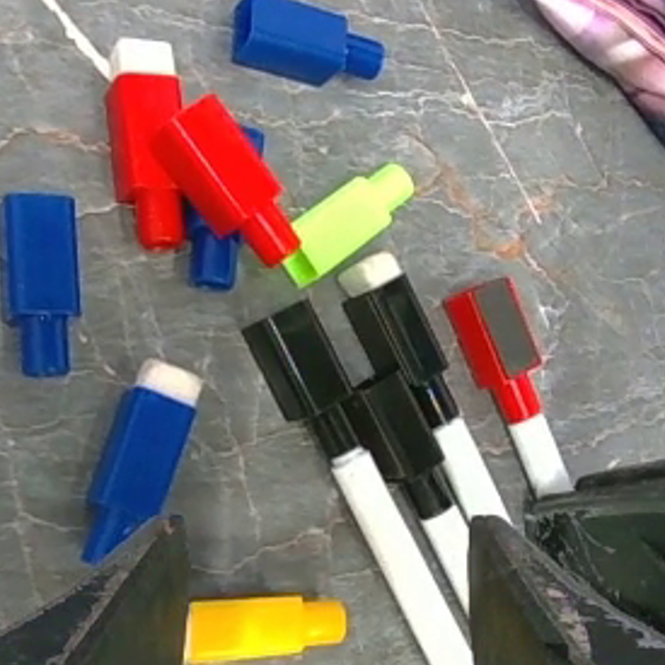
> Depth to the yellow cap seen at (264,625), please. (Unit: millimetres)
184
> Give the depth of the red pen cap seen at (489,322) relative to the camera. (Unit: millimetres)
220
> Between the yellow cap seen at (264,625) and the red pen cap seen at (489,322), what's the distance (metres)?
0.087
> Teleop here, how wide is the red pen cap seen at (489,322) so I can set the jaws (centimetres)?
1.7
